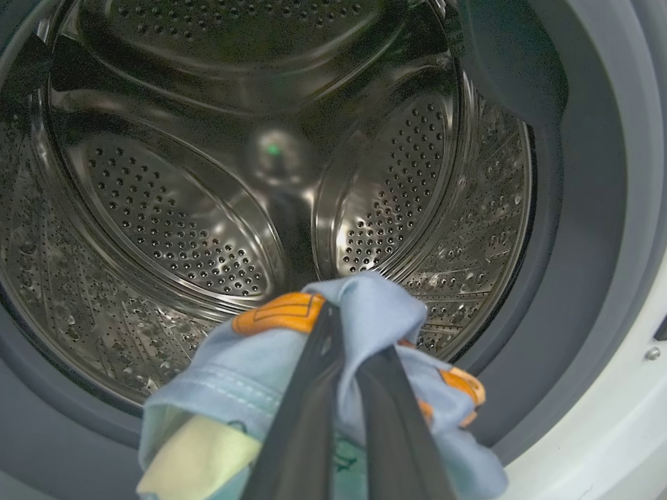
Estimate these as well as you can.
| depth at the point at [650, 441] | 193 millimetres |
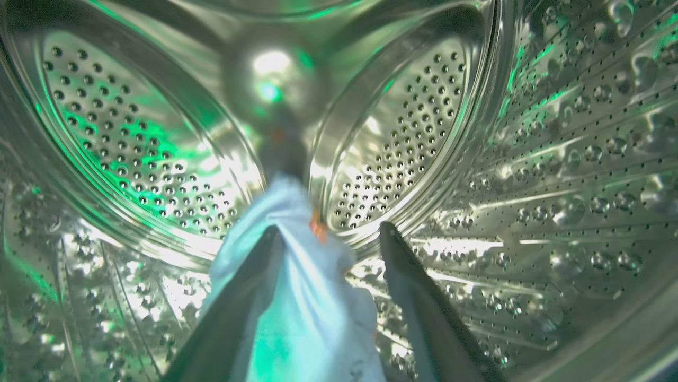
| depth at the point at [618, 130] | 157 millimetres |
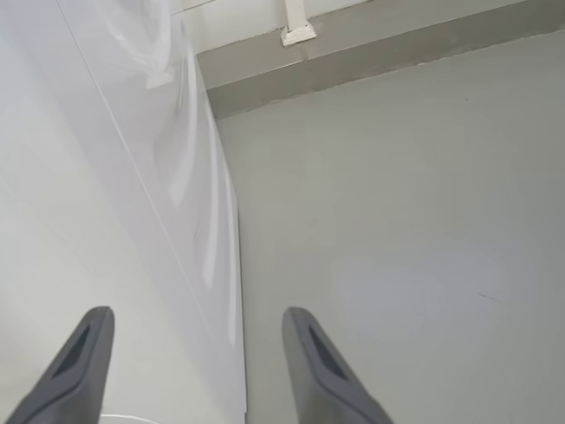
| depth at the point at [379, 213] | 580 millimetres |
